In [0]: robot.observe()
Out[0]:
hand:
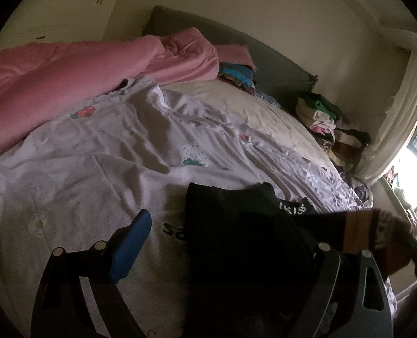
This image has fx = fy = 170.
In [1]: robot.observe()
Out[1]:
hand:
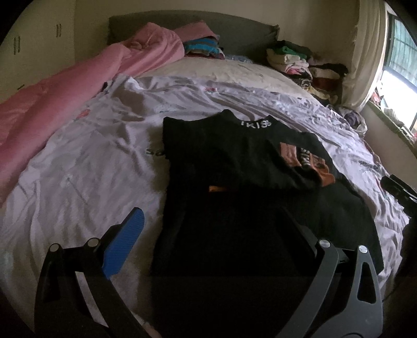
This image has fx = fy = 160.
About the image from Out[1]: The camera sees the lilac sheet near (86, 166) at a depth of 23.0 centimeters.
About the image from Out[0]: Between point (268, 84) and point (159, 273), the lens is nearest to point (159, 273).
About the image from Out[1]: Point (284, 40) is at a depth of 121.0 centimeters.
